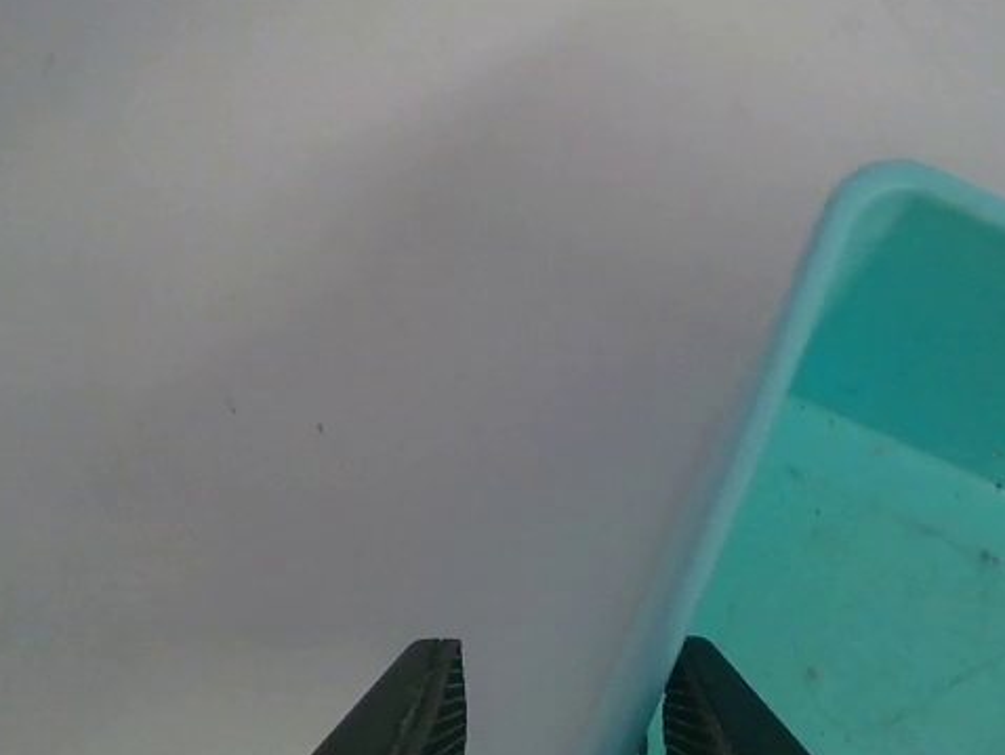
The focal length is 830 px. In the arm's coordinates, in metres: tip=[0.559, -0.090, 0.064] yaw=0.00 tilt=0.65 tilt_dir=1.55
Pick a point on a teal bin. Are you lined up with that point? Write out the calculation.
Teal bin: at (964, 547)
Where the gripper would land if lowered straight down: (553, 650)
Error right in the image ~ 0.072 m
Error up in the image ~ 0.017 m
Image right, in the arm's axes = (cos(yaw), sin(yaw)) = (cos(0.00), sin(0.00)) = (1.000, 0.000)
Image up, in the arm's axes = (-sin(yaw), cos(yaw)) = (0.000, 1.000)
Move = error right * image right + error up * image up = 0.072 * (1.000, 0.000) + 0.017 * (0.000, 1.000) = (0.072, 0.017) m
New position = tip + move = (0.559, -0.090) + (0.072, 0.017) = (0.631, -0.073) m
Length of the move = sqrt(0.072**2 + 0.017**2) = 0.074 m
Lined up (within 0.02 m)? 0.074 >= 0.02, so no
